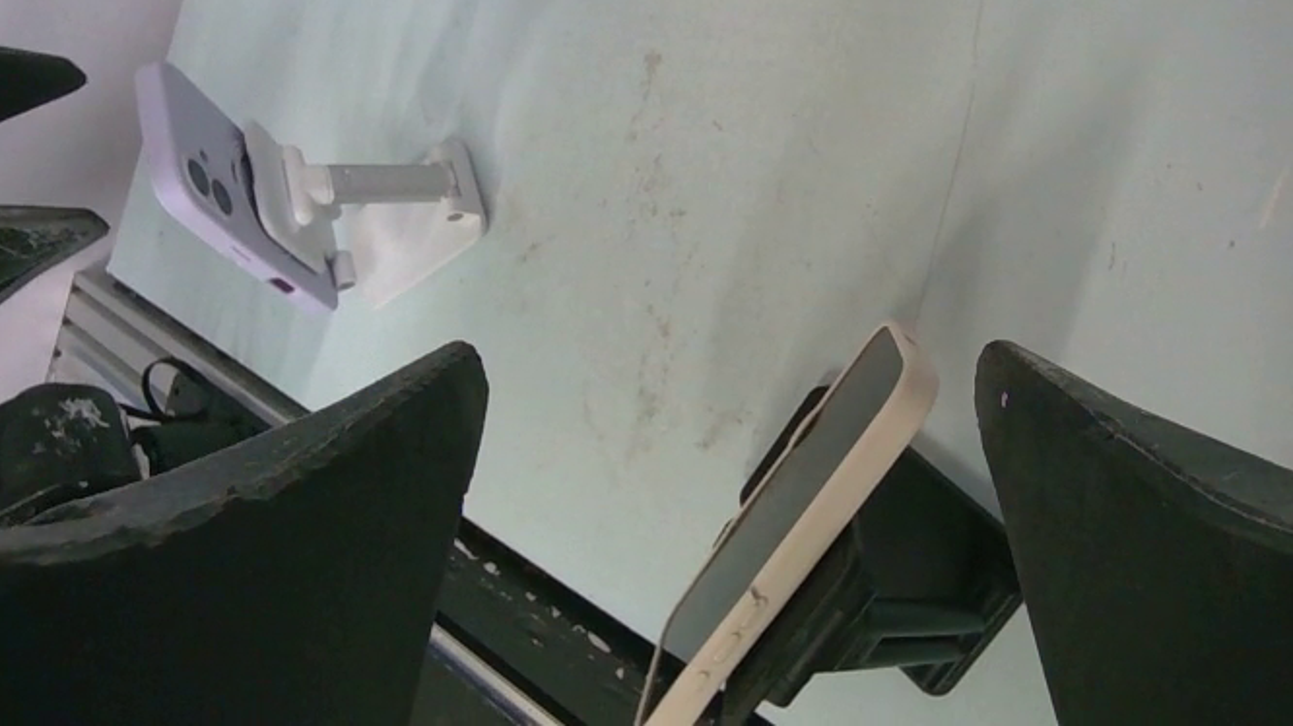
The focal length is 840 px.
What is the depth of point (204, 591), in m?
0.071
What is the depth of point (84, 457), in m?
0.448
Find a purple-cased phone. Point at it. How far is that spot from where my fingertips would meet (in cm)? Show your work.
Where the fingertips would meet: pixel (725, 362), depth ~ 14.9 cm
Purple-cased phone: pixel (193, 138), depth ~ 35.2 cm
Forward = object depth - fingertip depth = 35.2 - 14.9 = 20.3 cm
Right of the fingertips ~ -22.7 cm
Down from the fingertips ~ -7.0 cm
Total distance = sqrt(forward**2 + right**2 + down**2) = sqrt(20.3**2 + (-22.7)**2 + (-7.0)**2) = 31.2 cm
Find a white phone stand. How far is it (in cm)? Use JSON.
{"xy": [416, 222], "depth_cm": 49.0}
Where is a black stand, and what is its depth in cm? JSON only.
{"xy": [901, 604], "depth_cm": 26.4}
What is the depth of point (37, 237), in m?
0.287
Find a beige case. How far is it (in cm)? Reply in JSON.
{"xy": [895, 424], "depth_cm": 23.2}
